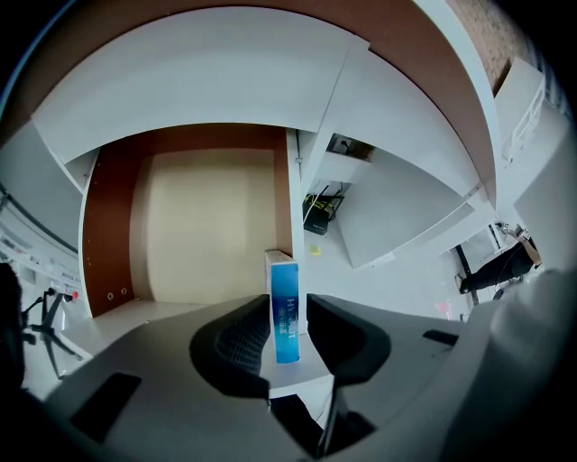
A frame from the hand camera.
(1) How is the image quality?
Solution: It is a slightly soft, wide-angle fisheye view with dark corners and bright lighting.
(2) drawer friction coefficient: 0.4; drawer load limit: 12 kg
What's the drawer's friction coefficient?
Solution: 0.4
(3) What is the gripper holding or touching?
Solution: a blue and white box
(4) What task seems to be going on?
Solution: moving a small box into or out of a drawer
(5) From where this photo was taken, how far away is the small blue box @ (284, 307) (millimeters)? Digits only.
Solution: 97
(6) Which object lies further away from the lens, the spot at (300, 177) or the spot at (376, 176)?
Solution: spot at (376, 176)
